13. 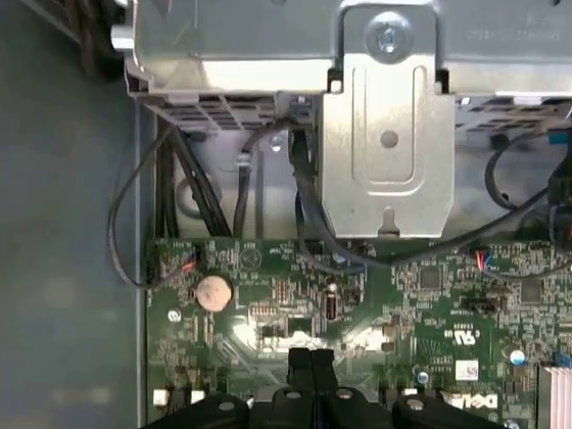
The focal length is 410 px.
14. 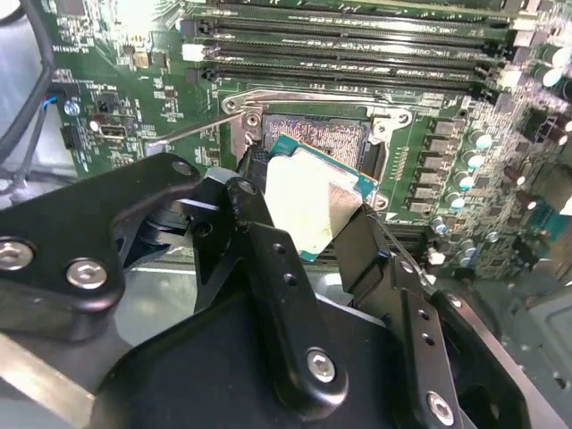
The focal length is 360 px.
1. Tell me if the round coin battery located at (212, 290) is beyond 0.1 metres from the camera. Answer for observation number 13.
yep
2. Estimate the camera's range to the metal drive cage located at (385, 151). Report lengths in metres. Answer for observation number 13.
0.147 metres
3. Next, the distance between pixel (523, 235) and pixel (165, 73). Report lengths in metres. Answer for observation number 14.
0.244 metres
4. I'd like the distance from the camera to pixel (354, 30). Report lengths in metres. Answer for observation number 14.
0.166 metres
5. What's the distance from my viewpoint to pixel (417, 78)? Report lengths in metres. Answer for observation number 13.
0.146 metres
